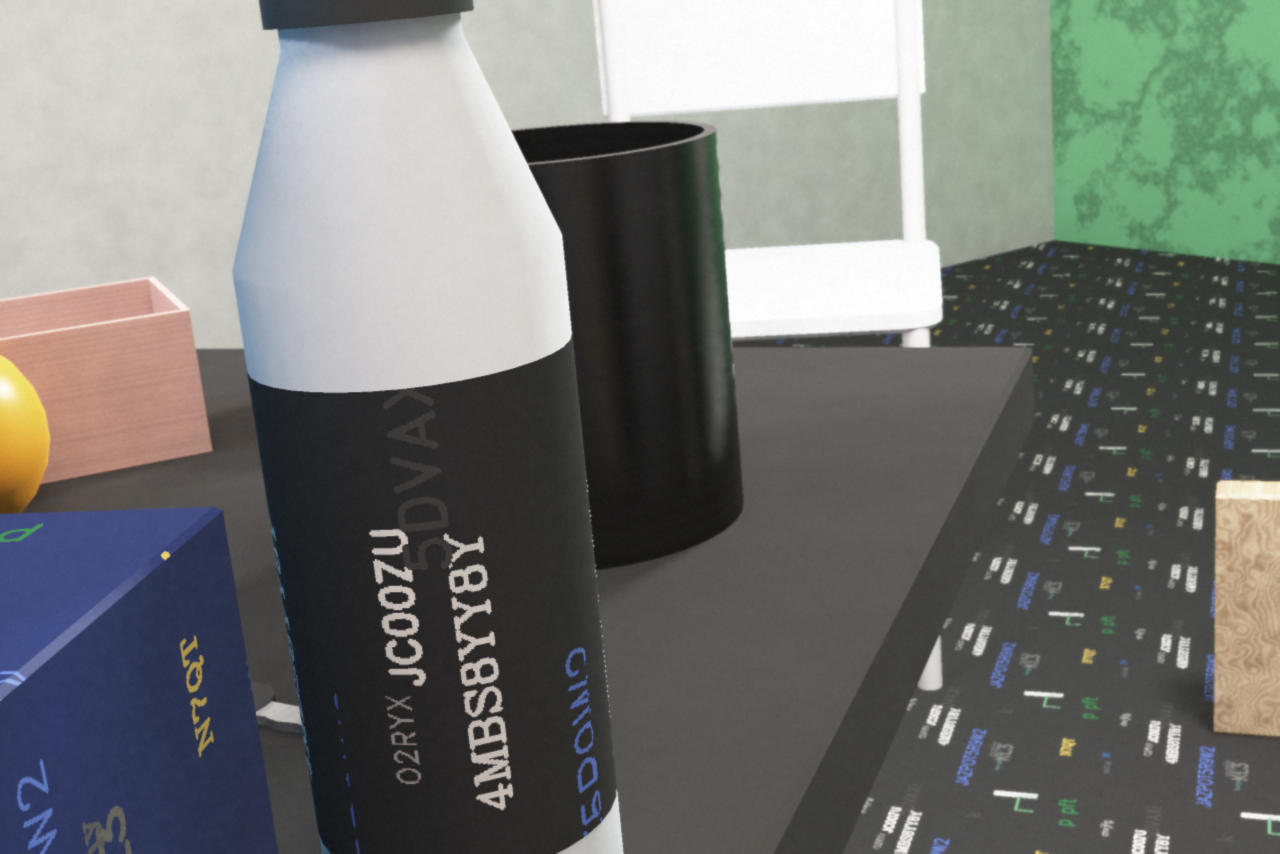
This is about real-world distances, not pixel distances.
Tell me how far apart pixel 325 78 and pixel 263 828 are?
0.100 m

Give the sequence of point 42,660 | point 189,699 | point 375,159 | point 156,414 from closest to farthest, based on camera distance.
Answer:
point 42,660 < point 189,699 < point 375,159 < point 156,414

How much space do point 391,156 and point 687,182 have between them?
0.185 m

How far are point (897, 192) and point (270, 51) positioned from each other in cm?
170.5

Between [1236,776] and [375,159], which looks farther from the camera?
[1236,776]

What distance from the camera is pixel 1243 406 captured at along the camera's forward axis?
293.6 cm

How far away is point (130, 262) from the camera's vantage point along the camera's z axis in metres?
3.106

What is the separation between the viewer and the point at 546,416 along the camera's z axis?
0.790ft

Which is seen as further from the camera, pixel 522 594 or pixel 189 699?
pixel 522 594

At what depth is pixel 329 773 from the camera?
0.829 ft

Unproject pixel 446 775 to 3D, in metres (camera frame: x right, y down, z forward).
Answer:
(-0.028, 0.051, 0.244)

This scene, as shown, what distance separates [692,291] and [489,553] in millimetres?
183

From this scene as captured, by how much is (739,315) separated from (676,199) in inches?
57.69

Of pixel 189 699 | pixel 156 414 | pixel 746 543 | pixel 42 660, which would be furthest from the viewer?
pixel 156 414

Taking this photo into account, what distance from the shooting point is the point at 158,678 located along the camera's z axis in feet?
0.622

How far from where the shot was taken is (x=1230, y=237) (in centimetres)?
413.6

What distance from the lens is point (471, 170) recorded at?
0.756ft

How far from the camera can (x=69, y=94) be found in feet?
9.805

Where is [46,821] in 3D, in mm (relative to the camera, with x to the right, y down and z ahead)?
(-58, 39, 164)

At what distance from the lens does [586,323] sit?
396mm

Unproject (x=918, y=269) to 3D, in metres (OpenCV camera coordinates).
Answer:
(0.336, -0.190, 2.018)

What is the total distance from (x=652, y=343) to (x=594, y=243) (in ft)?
0.096
